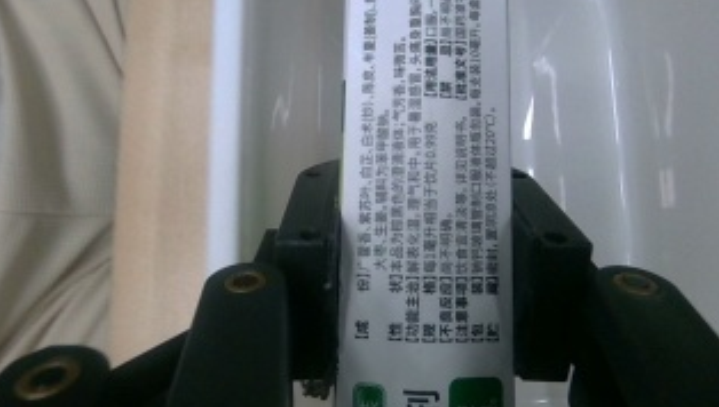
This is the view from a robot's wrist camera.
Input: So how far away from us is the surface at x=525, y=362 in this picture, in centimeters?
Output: About 8.3 cm
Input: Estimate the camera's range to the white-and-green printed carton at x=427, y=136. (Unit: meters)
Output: About 0.086 m
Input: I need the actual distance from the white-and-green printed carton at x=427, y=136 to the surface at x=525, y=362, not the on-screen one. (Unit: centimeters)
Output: About 4.1 cm
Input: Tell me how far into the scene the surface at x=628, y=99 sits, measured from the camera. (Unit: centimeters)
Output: About 25.0 cm
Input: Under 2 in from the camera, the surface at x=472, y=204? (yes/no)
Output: No
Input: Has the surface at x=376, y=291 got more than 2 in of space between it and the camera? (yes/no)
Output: Yes
